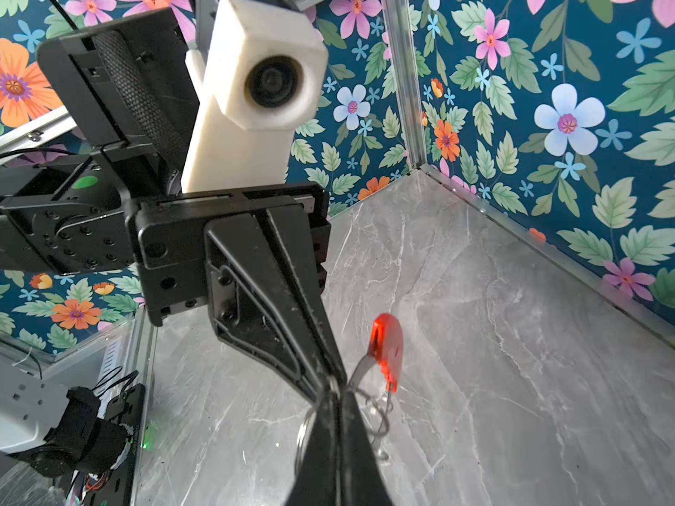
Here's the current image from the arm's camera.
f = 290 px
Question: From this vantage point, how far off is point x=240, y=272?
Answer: ~115 mm

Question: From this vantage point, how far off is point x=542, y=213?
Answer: ~470 mm

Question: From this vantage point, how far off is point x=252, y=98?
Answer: ~99 mm

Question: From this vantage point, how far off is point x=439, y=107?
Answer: ~595 mm

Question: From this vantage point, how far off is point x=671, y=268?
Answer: ~334 mm

